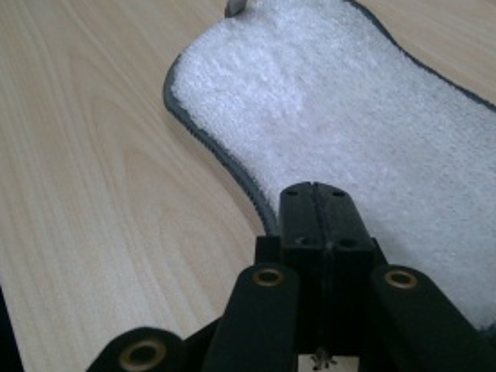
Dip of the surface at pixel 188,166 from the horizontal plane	0°
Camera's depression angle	59°
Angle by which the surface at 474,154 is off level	3°
